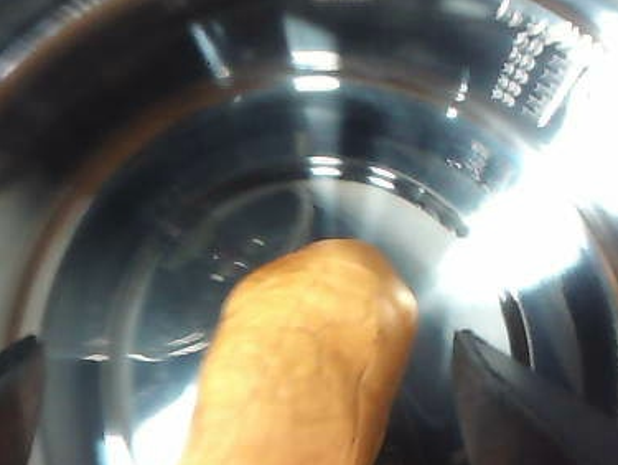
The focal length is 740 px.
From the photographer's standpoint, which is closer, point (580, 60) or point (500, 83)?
point (580, 60)

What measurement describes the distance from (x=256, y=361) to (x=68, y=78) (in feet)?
0.315

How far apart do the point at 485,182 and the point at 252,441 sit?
0.112 m

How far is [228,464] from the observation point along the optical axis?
6.95 inches

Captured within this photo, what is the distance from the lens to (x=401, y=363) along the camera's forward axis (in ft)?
0.636

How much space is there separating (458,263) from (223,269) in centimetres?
7.8

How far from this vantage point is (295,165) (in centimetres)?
25.7

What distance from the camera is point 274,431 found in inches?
6.92

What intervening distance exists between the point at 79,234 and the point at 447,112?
0.125 meters

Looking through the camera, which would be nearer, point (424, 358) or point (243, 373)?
point (243, 373)

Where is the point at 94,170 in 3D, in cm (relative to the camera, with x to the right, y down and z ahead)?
(-7.0, -2.0, 24.0)

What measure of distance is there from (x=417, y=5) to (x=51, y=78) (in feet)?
0.335

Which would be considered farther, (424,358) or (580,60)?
(424,358)

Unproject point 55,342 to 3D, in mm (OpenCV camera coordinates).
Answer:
(-82, 35, 238)

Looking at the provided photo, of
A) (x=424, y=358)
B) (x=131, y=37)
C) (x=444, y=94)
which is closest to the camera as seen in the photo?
(x=131, y=37)

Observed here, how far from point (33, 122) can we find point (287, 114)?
0.083 meters

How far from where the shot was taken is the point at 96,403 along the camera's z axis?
244mm

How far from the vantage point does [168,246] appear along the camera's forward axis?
25.6cm

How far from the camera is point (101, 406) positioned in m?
0.244

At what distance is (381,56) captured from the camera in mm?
222

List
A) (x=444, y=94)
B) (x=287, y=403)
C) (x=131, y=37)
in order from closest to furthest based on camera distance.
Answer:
1. (x=287, y=403)
2. (x=131, y=37)
3. (x=444, y=94)

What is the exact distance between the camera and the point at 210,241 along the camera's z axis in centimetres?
25.7

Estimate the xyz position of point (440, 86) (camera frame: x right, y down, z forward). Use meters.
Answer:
(0.039, -0.044, 0.224)
